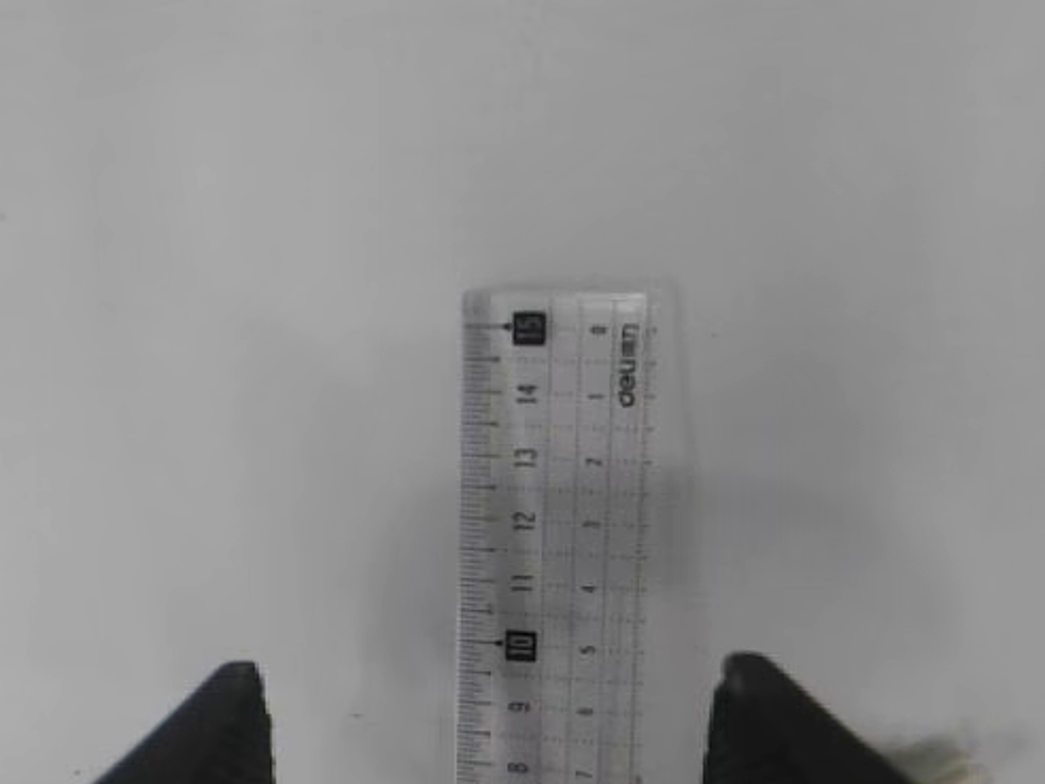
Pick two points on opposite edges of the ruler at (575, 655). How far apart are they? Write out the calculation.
Real size ≈ 2.9 cm
Endpoints: (459, 654), (639, 657)
Size in the image = √((639 - 459)² + (657 - 654)²) = 180 px
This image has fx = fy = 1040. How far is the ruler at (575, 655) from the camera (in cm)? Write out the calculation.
Depth = focal length · real size / size in the image = 1040 · 2.9 / 180 = 16.8 cm
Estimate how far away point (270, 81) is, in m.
0.156
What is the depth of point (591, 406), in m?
0.161
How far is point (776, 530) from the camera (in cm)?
16.3
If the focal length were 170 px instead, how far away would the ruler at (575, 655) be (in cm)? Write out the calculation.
Depth = focal length · real size / size in the image = 170 · 2.9 / 180 = 2.7 cm
